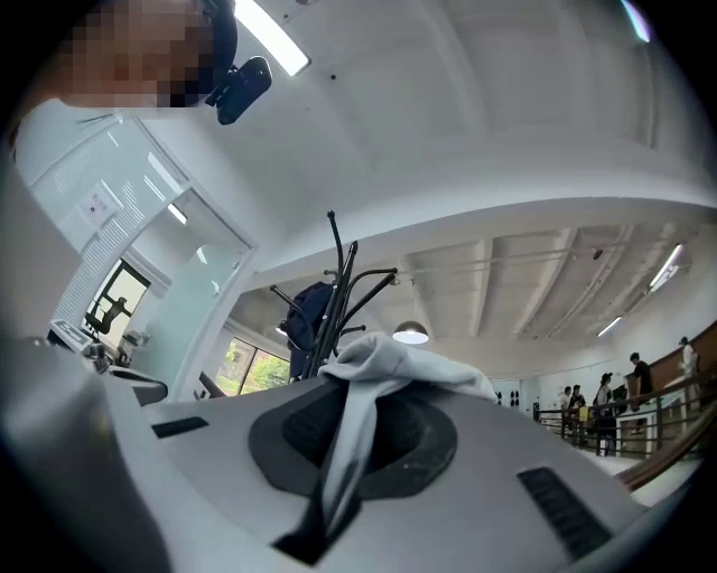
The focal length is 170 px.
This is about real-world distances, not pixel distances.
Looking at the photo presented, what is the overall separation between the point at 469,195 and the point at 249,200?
211.0 centimetres

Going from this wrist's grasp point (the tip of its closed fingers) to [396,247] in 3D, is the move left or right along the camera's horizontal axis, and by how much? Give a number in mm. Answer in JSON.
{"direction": "right", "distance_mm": 237}

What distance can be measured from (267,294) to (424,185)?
4.313 metres

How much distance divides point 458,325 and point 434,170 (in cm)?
432.2

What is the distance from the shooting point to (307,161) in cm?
191.2

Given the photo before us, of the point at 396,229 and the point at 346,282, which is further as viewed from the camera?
the point at 396,229

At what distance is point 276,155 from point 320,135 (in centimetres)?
70.2

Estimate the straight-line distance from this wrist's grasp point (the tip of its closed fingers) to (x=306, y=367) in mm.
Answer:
296

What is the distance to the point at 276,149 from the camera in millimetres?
1778

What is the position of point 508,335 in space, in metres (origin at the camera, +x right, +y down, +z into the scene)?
(4.572, 1.507, 4.138)

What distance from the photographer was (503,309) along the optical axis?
139.26 inches

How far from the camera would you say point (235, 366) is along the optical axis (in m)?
3.987

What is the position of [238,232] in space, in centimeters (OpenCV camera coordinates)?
(-125.6, -56.1, 149.6)

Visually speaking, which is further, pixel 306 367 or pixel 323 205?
pixel 323 205

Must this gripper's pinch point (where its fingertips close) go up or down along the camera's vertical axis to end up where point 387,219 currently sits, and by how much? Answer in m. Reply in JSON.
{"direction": "up", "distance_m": 0.496}

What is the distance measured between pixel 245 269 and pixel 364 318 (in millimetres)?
3892

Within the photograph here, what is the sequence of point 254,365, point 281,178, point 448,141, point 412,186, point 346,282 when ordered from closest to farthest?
point 346,282 < point 412,186 < point 448,141 < point 281,178 < point 254,365

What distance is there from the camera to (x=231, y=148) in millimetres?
1398

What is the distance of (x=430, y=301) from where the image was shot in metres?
3.891

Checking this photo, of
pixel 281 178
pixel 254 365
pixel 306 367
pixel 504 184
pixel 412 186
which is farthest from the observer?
pixel 254 365

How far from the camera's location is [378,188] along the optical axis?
1555 mm

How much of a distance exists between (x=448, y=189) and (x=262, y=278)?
6.166 feet

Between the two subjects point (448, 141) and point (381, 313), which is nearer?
point (448, 141)

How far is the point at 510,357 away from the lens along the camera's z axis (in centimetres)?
379.4

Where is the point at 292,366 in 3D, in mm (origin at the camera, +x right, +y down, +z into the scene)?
(-171, 207, 398)

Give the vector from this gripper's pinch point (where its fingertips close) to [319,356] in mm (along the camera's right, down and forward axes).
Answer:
(-80, 100, 244)

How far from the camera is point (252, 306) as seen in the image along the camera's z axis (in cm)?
406.6
